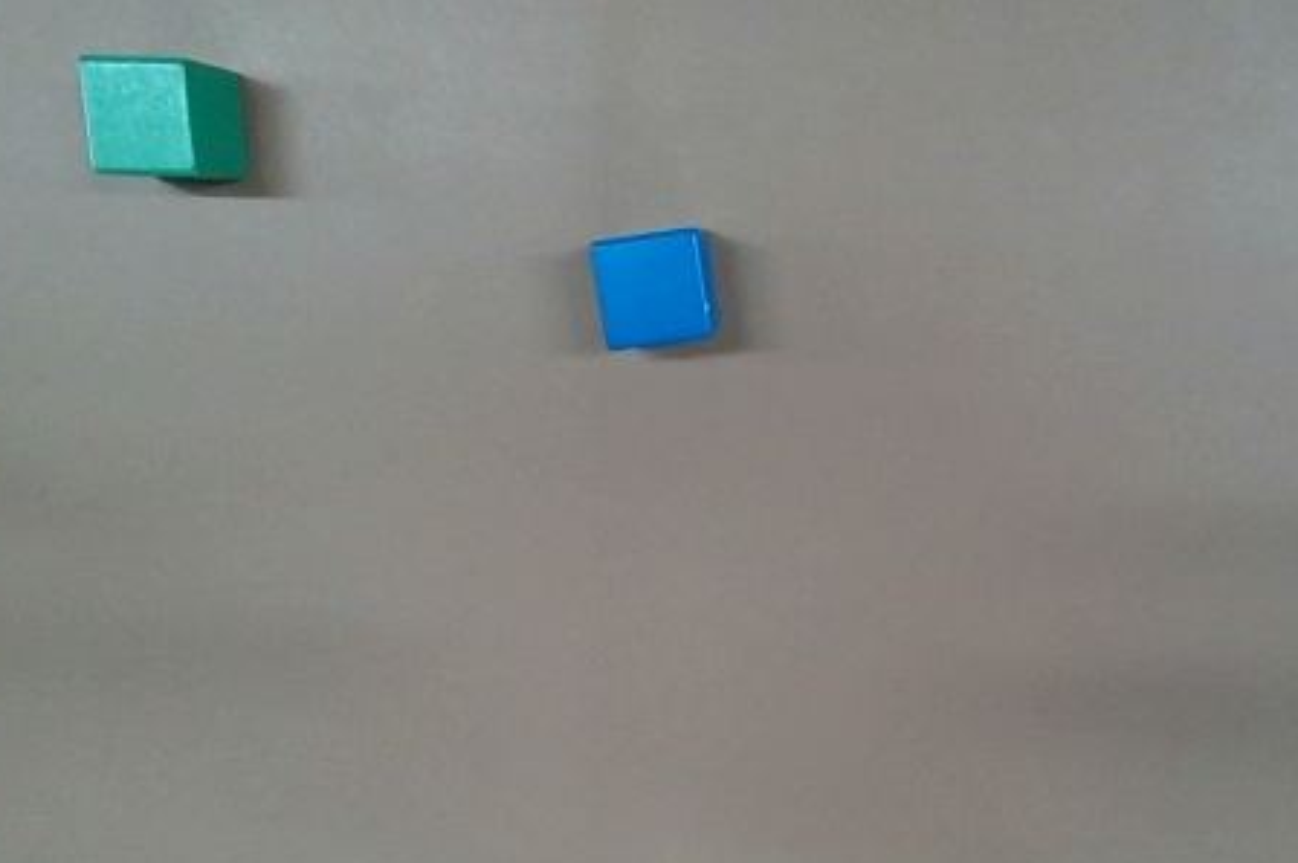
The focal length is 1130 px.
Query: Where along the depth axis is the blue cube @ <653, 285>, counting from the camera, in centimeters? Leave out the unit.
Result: 51.1
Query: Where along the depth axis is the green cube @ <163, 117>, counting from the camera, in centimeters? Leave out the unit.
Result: 49.5
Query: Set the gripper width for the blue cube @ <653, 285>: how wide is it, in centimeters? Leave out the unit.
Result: 5.4
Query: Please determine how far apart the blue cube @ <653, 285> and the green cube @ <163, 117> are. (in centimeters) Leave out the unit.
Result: 22.9
